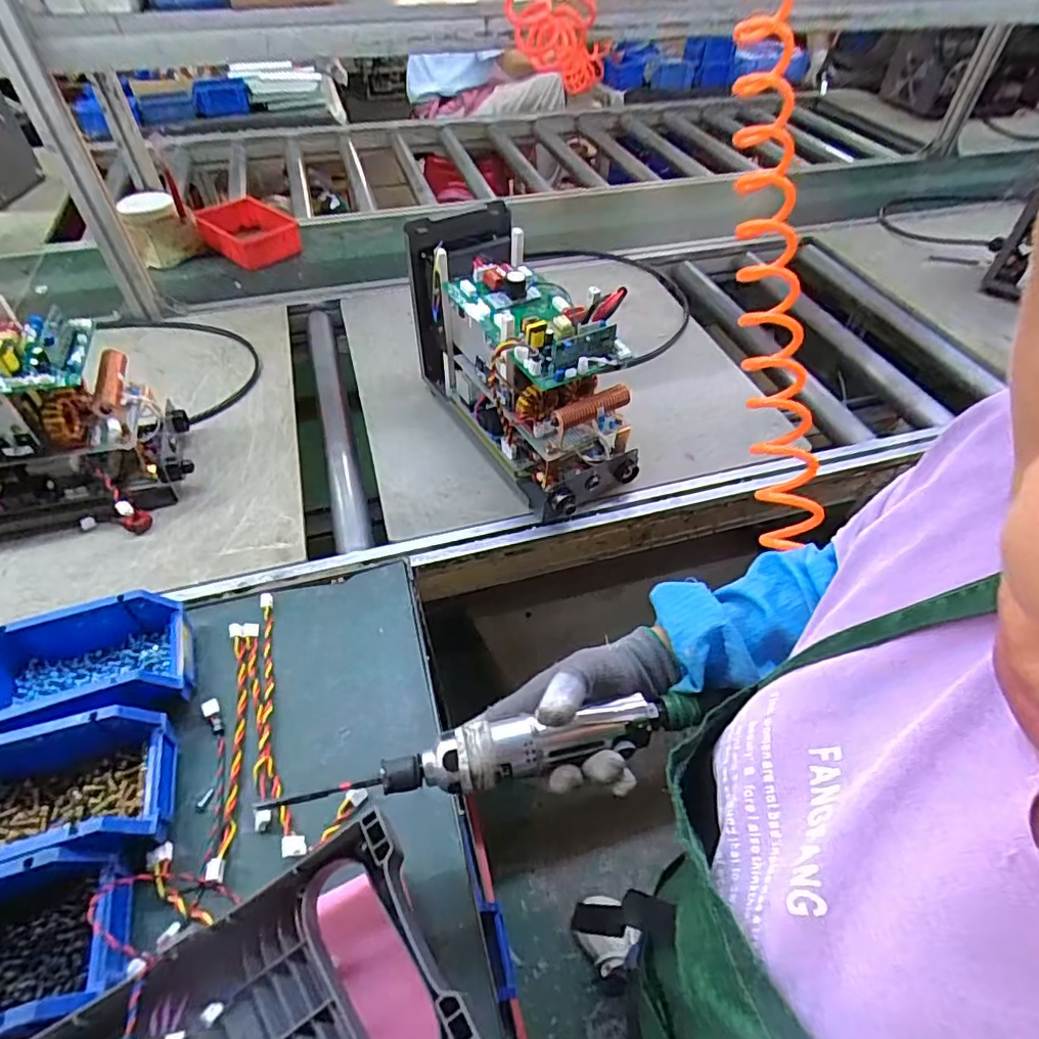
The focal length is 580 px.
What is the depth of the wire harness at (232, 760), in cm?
53.1
